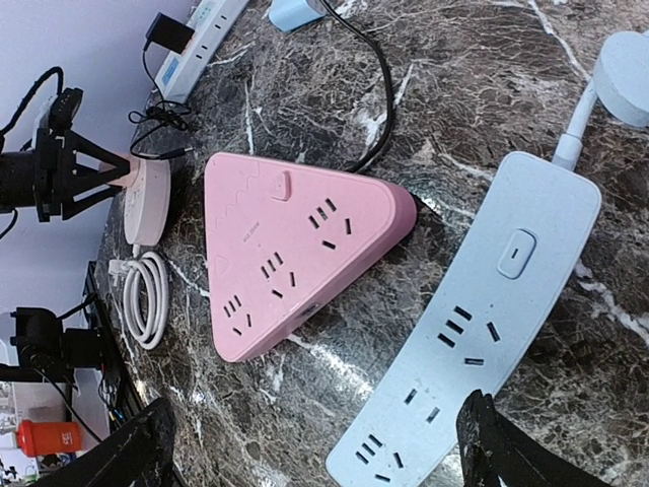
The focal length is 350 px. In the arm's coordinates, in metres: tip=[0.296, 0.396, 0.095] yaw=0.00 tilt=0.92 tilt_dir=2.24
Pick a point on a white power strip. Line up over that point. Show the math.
White power strip: pixel (501, 286)
Where the gripper would land: (400, 389)
Gap right in the image ~ 0.045 m
Gap up in the image ~ 0.040 m
Image right, in the arm's axes = (cos(yaw), sin(yaw)) = (cos(0.00), sin(0.00)) = (1.000, 0.000)
Image up, in the arm's axes = (-sin(yaw), cos(yaw)) = (0.000, 1.000)
Move = gap right * image right + gap up * image up = 0.045 * (1.000, 0.000) + 0.040 * (0.000, 1.000) = (0.045, 0.040) m
Target = tip + move = (0.296, 0.396) + (0.045, 0.040) = (0.341, 0.436) m
Length of the move = sqrt(0.045**2 + 0.040**2) = 0.060 m
Lined up before moving (within 0.02 m)? 0.060 >= 0.02, so no
